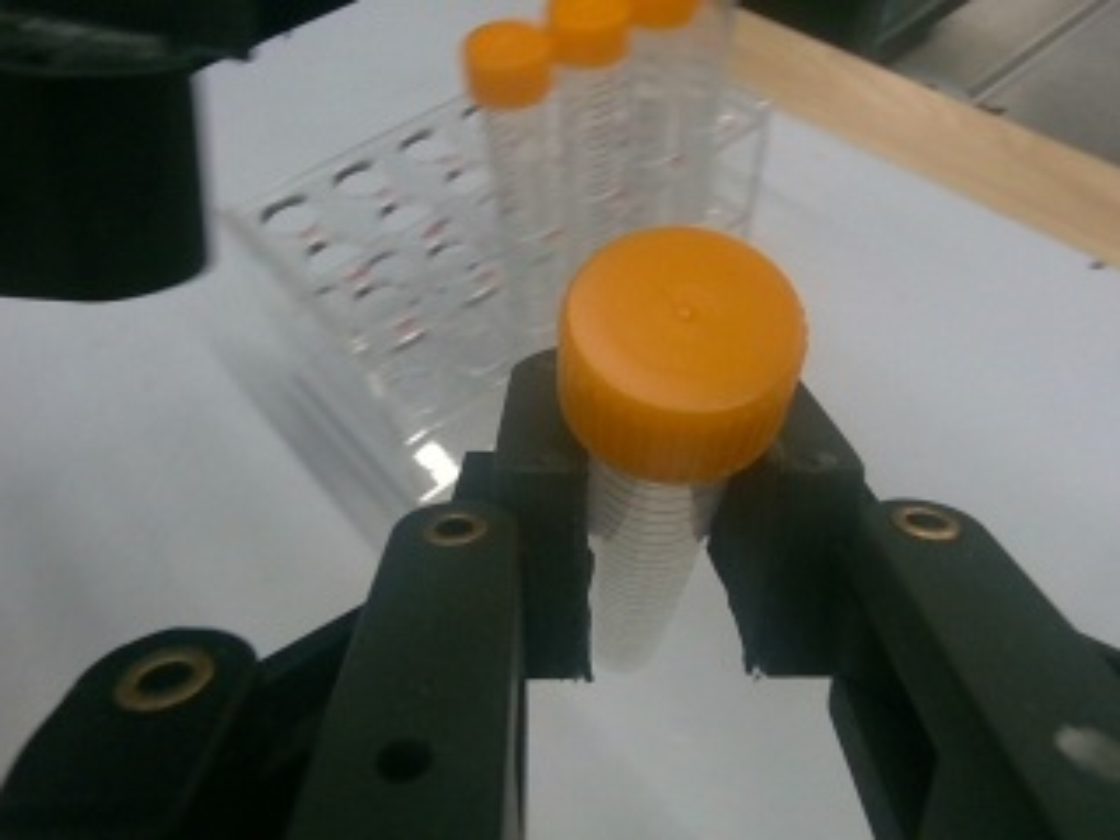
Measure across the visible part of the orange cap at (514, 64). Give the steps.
Real span ≈ 1.8 cm
Edges: (467, 64), (547, 64)
Apparent span = 547 - 467 = 80 px
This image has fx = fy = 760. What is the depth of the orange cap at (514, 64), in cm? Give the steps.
Depth = focal length * real span / apparent span = 760 * 1.8 / 80 = 17.1 cm
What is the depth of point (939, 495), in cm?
24.0
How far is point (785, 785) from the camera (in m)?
0.191
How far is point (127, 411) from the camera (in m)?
0.266
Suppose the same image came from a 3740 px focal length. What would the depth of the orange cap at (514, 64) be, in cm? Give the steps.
Depth = focal length * real span / apparent span = 3740 * 1.8 / 80 = 84.2 cm
